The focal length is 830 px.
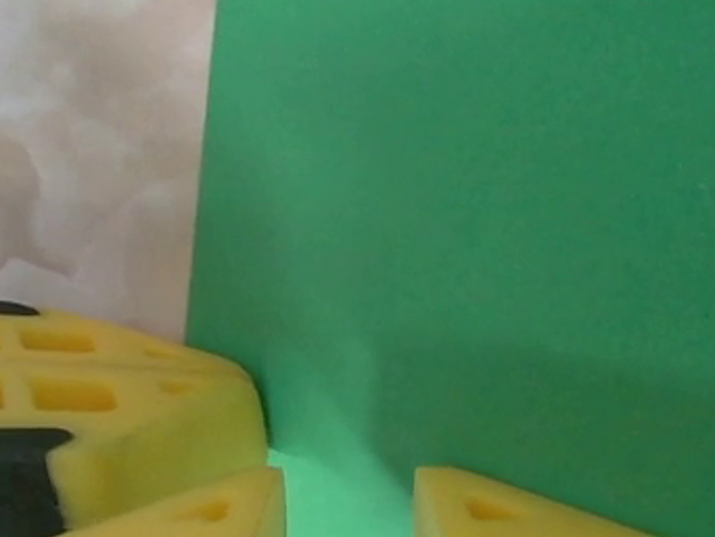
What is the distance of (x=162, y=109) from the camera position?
0.119 metres

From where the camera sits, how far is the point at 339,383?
0.371 ft

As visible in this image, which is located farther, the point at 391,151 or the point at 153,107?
the point at 153,107

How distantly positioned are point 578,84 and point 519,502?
0.136 feet

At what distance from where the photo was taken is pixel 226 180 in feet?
0.379

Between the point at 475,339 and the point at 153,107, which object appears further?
the point at 153,107

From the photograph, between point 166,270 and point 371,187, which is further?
point 166,270

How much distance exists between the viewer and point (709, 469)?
0.279ft

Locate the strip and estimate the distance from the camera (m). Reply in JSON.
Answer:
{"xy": [619, 103], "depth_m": 0.080}

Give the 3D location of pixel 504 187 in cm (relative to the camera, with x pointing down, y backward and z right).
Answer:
(-0.9, -9.0, 1.6)

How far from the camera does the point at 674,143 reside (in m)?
0.078

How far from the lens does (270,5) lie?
10.2 cm

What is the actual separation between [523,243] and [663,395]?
2.1 cm

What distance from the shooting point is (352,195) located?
0.338 ft

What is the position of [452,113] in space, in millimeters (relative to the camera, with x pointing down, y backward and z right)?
(-17, -91, 11)

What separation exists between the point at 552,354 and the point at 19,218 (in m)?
0.100

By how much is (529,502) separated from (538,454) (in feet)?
0.050

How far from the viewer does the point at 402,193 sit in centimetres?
9.8
